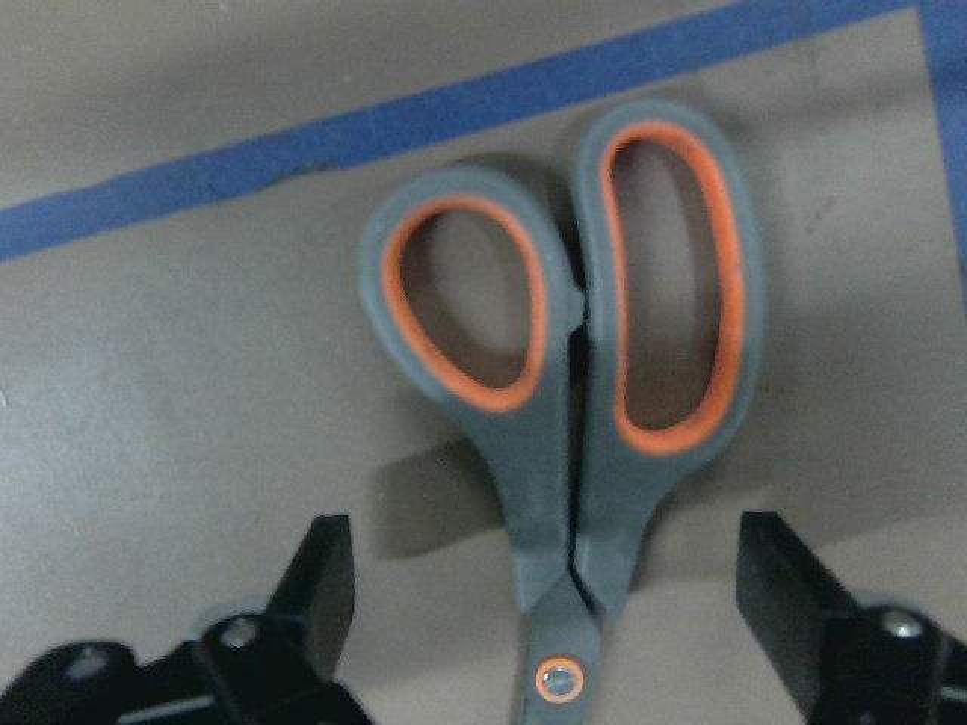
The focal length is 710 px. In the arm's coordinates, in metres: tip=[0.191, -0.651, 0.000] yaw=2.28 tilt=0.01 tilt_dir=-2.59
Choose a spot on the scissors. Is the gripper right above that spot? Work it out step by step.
Scissors: pixel (576, 558)
Where the gripper would land: (547, 532)
Error right in the image ≈ 0.006 m
Error up in the image ≈ -0.002 m
Image right, in the arm's axes = (cos(yaw), sin(yaw)) = (cos(2.28), sin(2.28)) = (-0.651, 0.759)
Image up, in the arm's axes = (-sin(yaw), cos(yaw)) = (-0.759, -0.651)
Move = error right × image right + error up × image up = 0.006 × (-0.651, 0.759) + (-0.002) × (-0.759, -0.651) = (-0.002, 0.006) m
Goal = tip + move = (0.191, -0.651) + (-0.002, 0.006) = (0.189, -0.645) m
Length of the move = √((-0.002)² + 0.006²) = 0.006 m
Lined up (within 0.02 m)? 0.006 < 0.02, so yes
